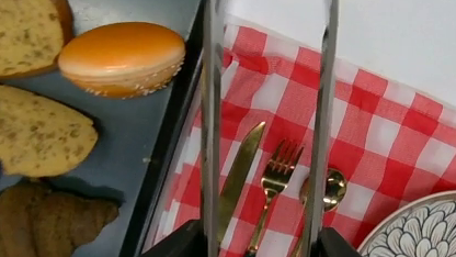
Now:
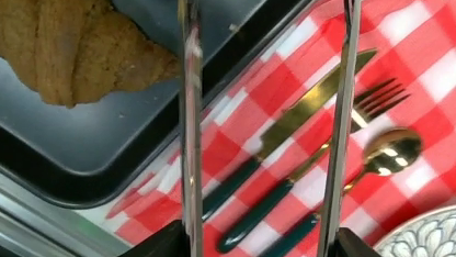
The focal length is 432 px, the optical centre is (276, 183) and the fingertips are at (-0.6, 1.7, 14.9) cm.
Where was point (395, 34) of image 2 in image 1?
[270, 105]
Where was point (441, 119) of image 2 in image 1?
[347, 148]
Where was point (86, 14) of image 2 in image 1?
[28, 208]
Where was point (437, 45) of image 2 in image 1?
[309, 96]
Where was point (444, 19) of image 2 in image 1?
[301, 75]
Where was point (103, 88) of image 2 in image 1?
[64, 251]
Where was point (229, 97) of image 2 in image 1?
[166, 211]
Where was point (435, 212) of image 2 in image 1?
[392, 218]
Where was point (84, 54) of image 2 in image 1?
[39, 235]
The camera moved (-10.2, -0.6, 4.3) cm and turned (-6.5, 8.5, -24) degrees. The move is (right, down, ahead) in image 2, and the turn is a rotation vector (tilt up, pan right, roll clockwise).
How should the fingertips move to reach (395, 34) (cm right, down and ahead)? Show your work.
Match in image 1: (270, 105)
Lens distortion: small
With the camera's turn undone = (270, 105) rotated by (6.5, -8.5, 24) degrees = (250, 45)
Disparity in x = 250 - 395 = -145 px
Pixels from centre = 250 - 276 = -26 px
Depth = (focal length * move right - pixels from centre * move ahead) / disparity = (432 * (-10.2) - (-26) * 4.3) / (-145) = (-4406.4 - (-111.8)) / (-145) = -4294.6 / (-145) = 29.6 cm
Right of the camera = (x - centre x) * depth / focal length = (395 - 276) * 29.6 / 432 = 8.2 cm
Down from the camera = (y - centre y) * depth / focal length = (34 - 183) * 29.6 / 432 = -10.2 cm
From the fingertips = (right, down, depth) - fingertips = (8.2, -10.2, 29.6) - (-0.6, 1.7, 14.9) = (8.8, -11.9, 14.7) cm
If I closed now, would that point be between the fingertips? no
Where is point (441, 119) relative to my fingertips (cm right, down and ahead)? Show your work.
Match in image 1: (347, 148)
Lens distortion: small
With the camera's turn undone = (347, 148) rotated by (6.5, -8.5, 24) degrees = (303, 119)
Disparity in x = 303 - 441 = -138 px
Pixels from centre = 303 - 276 = 27 px
Depth = (focal length * move right - pixels from centre * move ahead) / disparity = (432 * (-10.2) - 27 * 4.3) / (-138) = (-4406.4 - 116.1) / (-138) = -4522.5 / (-138) = 32.8 cm
Right of the camera = (x - centre x) * depth / focal length = (441 - 276) * 32.8 / 432 = 12.5 cm
Down from the camera = (y - centre y) * depth / focal length = (119 - 183) * 32.8 / 432 = -4.9 cm
From the fingertips = (right, down, depth) - fingertips = (12.5, -4.9, 32.8) - (-0.6, 1.7, 14.9) = (13.1, -6.6, 17.9) cm
If I closed now, would that point be between the fingertips? no
